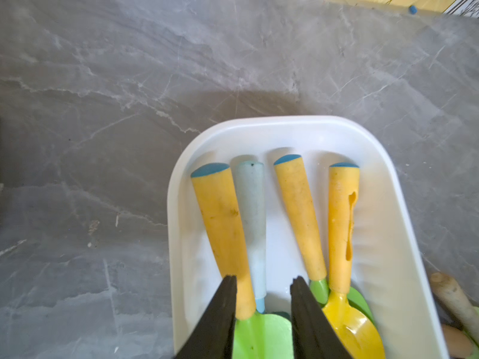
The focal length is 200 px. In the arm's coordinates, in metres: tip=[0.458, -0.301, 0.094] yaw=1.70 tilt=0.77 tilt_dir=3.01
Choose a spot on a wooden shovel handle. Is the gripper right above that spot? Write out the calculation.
Wooden shovel handle: pixel (445, 287)
Going straight down, the gripper lands at: (241, 269)
Gap right in the picture ≈ 0.200 m
Gap up in the picture ≈ -0.024 m
Picture right, in the arm's axes = (cos(yaw), sin(yaw)) = (cos(1.70), sin(1.70)) = (-0.129, 0.992)
Picture up, in the arm's axes = (-sin(yaw), cos(yaw)) = (-0.992, -0.129)
Move = gap right * picture right + gap up * picture up = 0.200 * (-0.129, 0.992) + (-0.024) * (-0.992, -0.129) = (-0.002, 0.201) m
Target = tip + move = (0.458, -0.301) + (-0.002, 0.201) = (0.456, -0.100) m
Length of the move = sqrt((-0.002)^2 + 0.201^2) = 0.201 m
Lined up (within 0.02 m)? 0.201 >= 0.02, so no
